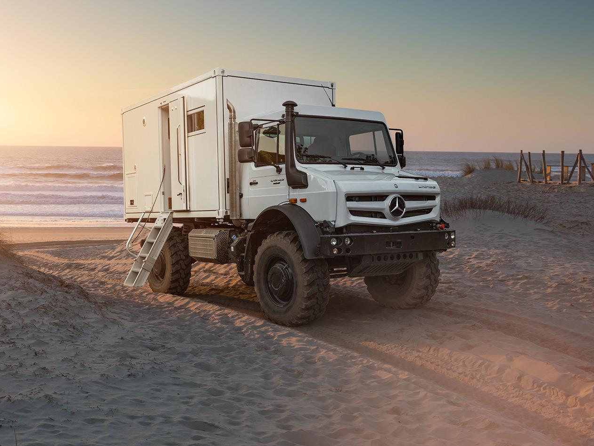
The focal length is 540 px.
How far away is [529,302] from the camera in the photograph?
9.41 meters

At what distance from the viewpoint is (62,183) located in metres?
50.3

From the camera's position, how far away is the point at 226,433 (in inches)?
168

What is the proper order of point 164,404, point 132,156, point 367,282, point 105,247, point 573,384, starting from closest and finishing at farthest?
point 164,404, point 573,384, point 367,282, point 132,156, point 105,247

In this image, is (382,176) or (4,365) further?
(382,176)

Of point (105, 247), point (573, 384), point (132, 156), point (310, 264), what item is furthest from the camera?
point (105, 247)

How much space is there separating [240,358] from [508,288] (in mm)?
6163

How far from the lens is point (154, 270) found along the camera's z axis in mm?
11573

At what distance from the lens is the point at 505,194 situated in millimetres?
24898

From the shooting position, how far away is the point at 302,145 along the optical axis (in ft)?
27.0

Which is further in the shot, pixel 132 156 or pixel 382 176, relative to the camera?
pixel 132 156

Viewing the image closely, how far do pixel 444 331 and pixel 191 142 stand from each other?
18.7 ft

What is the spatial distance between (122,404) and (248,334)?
3059 millimetres

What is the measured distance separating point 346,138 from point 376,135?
25.1 inches

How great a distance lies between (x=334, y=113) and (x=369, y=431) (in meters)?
5.37

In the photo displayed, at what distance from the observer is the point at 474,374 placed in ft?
20.5

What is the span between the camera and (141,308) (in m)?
9.00

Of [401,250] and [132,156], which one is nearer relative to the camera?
[401,250]

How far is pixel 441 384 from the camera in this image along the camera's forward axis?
19.5ft

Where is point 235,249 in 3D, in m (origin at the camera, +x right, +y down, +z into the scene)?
(-1.07, 0.47, 9.47)

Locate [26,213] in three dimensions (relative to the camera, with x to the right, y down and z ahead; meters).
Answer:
(-15.89, -0.58, 31.72)

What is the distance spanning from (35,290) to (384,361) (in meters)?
4.82

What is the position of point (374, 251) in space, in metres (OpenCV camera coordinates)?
(1.08, 0.40, 7.53)
